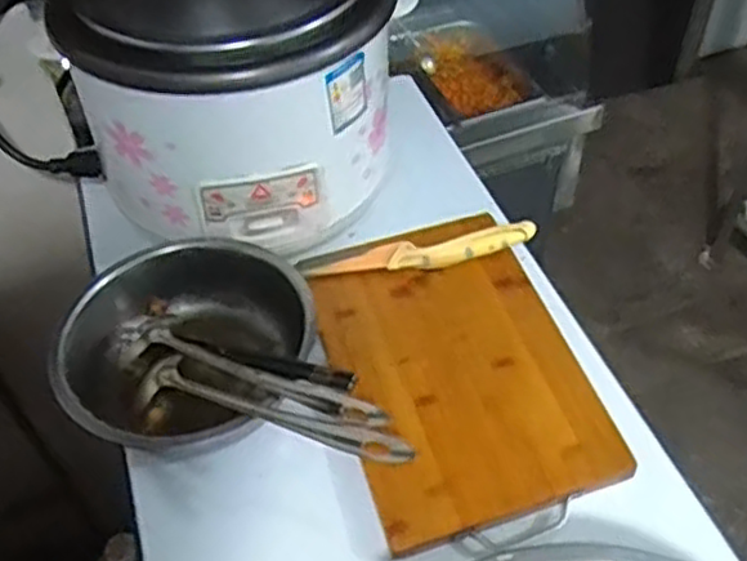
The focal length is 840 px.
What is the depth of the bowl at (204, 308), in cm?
70.5
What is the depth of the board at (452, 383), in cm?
72.9
